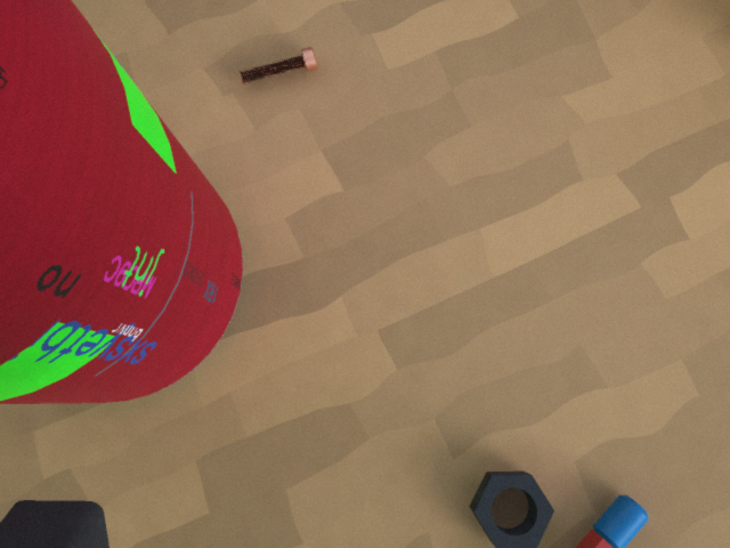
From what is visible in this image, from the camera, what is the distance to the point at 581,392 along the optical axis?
15.9 centimetres

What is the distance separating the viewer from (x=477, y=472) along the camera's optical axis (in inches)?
6.13

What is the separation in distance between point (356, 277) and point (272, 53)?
69 millimetres

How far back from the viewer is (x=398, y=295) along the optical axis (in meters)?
0.16

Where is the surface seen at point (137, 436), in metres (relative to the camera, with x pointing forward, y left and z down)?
(0.158, 0.057, 0.041)

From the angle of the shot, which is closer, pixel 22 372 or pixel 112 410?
pixel 22 372

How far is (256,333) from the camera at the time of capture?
16.3 centimetres

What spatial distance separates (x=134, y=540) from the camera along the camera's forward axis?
15.4 centimetres

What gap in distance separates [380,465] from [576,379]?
0.05 m

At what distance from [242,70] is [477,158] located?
7.0 centimetres

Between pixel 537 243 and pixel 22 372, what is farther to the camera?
pixel 537 243

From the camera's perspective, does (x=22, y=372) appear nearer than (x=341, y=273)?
Yes

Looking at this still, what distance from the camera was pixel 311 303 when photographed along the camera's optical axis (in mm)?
164

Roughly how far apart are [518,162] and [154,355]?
106 mm

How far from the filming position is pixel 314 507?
0.507 feet

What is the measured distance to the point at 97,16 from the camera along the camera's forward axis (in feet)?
0.59

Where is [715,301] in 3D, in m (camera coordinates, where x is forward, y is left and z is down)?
(0.163, -0.091, 0.007)
